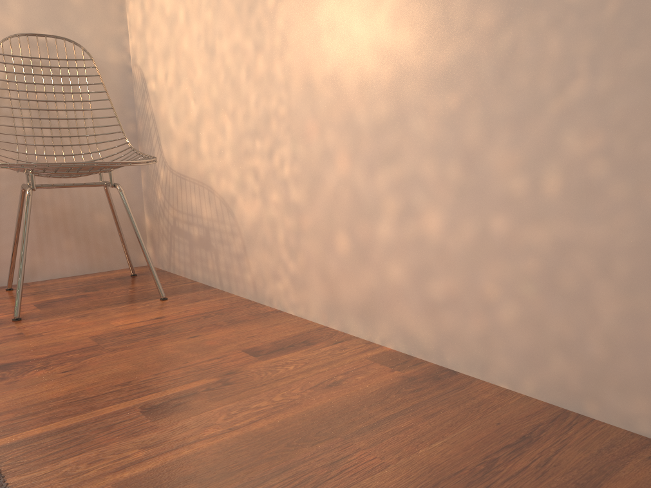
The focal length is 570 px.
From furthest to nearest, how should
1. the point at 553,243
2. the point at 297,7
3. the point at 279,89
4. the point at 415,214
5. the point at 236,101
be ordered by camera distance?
the point at 236,101 → the point at 279,89 → the point at 297,7 → the point at 415,214 → the point at 553,243

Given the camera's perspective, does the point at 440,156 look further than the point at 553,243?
Yes

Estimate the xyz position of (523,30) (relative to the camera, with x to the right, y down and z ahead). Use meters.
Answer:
(0.37, -0.39, 1.10)

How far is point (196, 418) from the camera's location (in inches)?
41.8

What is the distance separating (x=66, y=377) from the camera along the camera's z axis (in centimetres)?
127

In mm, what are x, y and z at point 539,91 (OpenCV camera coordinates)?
(395, -279, 1081)

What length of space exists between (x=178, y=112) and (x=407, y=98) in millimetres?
1109

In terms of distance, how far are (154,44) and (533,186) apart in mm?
1649

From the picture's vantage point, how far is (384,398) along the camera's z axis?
1146mm

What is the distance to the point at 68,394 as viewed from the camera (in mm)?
1176

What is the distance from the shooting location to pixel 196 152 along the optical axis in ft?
6.81

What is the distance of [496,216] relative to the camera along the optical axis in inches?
46.2

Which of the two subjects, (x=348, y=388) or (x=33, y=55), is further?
(x=33, y=55)

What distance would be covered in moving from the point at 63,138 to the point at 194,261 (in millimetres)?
698

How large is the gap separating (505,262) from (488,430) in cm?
35

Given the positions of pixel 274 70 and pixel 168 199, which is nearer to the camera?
pixel 274 70

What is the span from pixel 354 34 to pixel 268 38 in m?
0.35

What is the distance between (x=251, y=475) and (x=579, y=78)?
34.4 inches

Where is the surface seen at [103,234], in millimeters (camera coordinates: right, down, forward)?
(-925, -40, 2377)

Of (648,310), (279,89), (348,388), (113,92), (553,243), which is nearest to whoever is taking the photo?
(648,310)

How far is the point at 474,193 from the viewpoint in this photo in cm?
121

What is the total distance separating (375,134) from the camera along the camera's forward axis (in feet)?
4.61

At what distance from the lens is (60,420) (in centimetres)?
106
